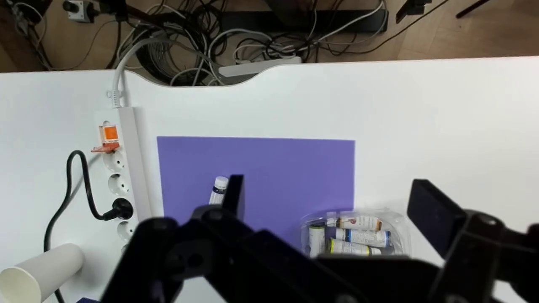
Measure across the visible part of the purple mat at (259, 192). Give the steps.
True span ≈ 32.6 cm
Opposite edges: (162, 191), (353, 194)
Span in pixels = √((353 − 162)² + (194 − 191)²) = 191 px
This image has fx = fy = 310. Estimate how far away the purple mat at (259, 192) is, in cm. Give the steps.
Distance = focal length × true span / span in pixels = 310 × 32.6 / 191 = 52.9 cm
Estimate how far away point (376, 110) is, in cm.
44.9
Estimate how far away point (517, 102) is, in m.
0.411
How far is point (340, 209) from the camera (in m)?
0.488
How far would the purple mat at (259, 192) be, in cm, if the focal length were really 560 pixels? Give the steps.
Distance = focal length × true span / span in pixels = 560 × 32.6 / 191 = 95.6 cm
